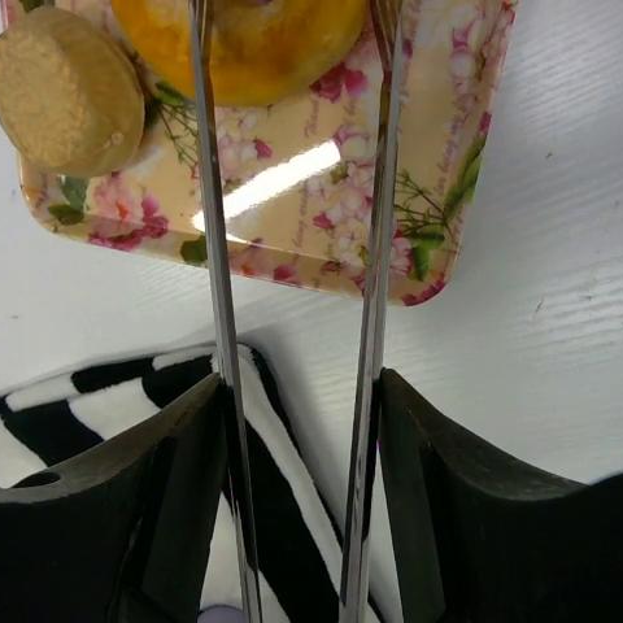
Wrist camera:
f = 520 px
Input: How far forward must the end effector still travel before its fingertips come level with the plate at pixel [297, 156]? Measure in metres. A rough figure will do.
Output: 0.11 m
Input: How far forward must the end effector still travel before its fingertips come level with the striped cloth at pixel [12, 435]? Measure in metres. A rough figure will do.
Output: 0.07 m
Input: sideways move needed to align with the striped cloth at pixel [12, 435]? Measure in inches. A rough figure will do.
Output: left: 7 in
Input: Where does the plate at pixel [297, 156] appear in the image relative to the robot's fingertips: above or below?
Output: above
